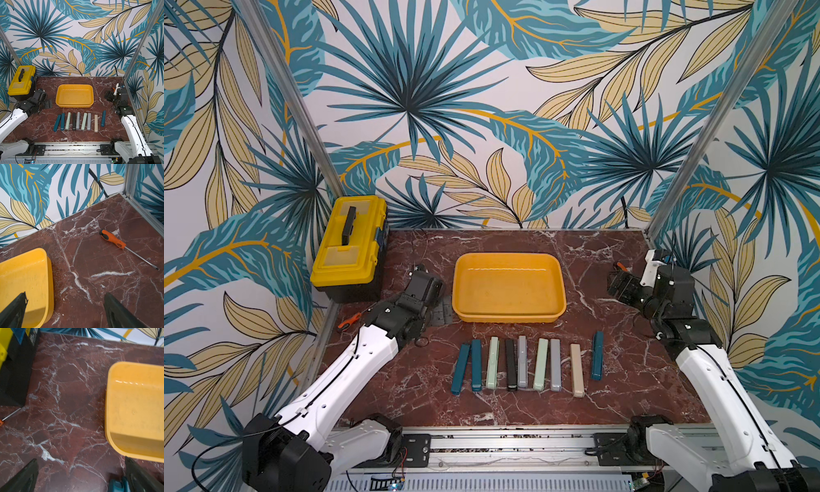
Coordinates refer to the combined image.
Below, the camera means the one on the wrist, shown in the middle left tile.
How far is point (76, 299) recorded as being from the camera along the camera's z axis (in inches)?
12.12

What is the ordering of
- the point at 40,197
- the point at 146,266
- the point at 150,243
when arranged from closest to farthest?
the point at 146,266 < the point at 150,243 < the point at 40,197

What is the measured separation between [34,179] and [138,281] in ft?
1.70

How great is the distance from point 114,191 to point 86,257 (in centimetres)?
37.2

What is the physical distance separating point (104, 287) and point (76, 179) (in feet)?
1.41

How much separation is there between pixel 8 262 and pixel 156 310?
53.1 cm

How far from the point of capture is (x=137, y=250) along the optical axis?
34.8 cm

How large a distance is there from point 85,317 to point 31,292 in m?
0.22

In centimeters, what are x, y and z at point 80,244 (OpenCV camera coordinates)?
(-1.0, -0.7, 40.6)

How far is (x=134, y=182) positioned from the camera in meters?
0.48

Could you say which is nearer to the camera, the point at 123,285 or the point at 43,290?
the point at 123,285

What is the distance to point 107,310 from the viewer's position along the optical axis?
3.77 inches

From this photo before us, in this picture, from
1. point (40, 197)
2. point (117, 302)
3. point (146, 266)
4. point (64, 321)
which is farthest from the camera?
point (40, 197)

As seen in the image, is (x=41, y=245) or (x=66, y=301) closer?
(x=66, y=301)

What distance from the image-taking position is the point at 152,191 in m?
0.41

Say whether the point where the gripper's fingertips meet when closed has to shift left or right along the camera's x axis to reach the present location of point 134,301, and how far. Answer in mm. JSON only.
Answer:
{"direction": "right", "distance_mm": 156}

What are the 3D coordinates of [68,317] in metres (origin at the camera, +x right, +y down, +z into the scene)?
(-0.044, 0.210, 0.288)

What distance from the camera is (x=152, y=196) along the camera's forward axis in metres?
0.42

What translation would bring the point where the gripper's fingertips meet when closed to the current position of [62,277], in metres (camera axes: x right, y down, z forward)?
(-0.059, 0.065, 0.258)

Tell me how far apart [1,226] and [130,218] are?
0.66m

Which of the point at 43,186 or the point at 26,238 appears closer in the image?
the point at 43,186

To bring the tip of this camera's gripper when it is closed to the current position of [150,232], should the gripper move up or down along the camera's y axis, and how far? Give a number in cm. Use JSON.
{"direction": "up", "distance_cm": 9.3}

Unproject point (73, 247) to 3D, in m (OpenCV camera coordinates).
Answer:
(-0.042, 0.006, 0.408)

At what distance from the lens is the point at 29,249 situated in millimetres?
461

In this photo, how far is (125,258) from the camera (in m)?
0.34

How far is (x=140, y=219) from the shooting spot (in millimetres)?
400

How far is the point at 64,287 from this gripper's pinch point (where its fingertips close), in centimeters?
26.1
